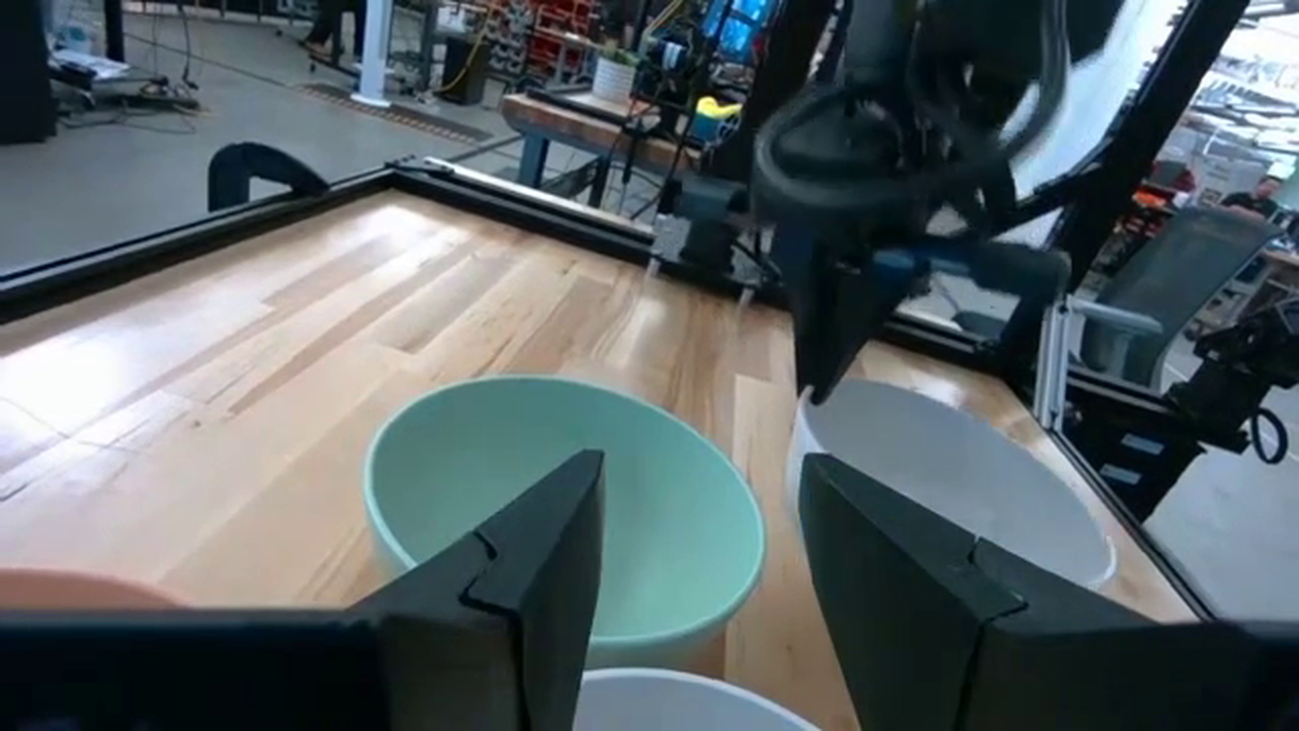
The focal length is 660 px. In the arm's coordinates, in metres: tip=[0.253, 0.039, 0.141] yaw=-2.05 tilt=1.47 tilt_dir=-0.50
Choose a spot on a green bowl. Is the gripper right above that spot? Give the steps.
Green bowl: pixel (490, 433)
Spot straight below the gripper: below the image
Offset right in the image ≈ -0.057 m
Offset up in the image ≈ 0.144 m
Image right, in the arm's axes = (cos(yaw), sin(yaw)) = (cos(-2.05), sin(-2.05)) = (-0.461, -0.887)
Image up, in the arm's axes = (-sin(yaw), cos(yaw)) = (0.887, -0.461)
Move = offset right × image right + offset up × image up = -0.057 × (-0.461, -0.887) + 0.144 × (0.887, -0.461) = (0.154, -0.016) m
New position = tip + move = (0.253, 0.039) + (0.154, -0.016) = (0.407, 0.023) m
Distance to move = √(0.154² + (-0.016)²) = 0.155 m
Lined up (within 0.02 m)? 0.155 ≥ 0.02, so no
